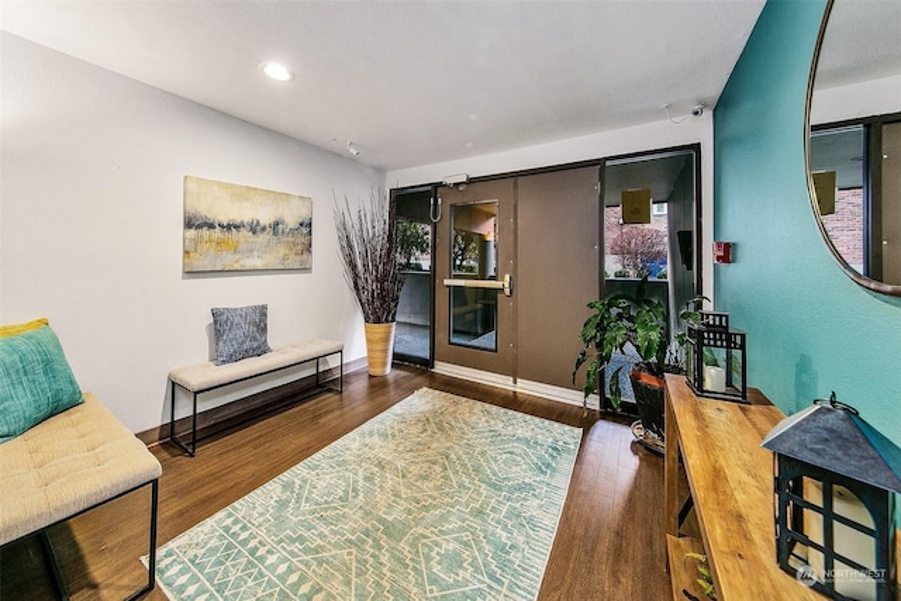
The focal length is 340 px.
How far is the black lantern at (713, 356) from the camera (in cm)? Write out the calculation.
Endpoints: (716, 312), (717, 399)
Physical span ≈ 35.8 cm
Apparent span = √((717 - 716)² + (399 - 312)²) = 87 px
Distance = focal length · physical span / apparent span = 340 · 35.8 / 87 = 139.9 cm
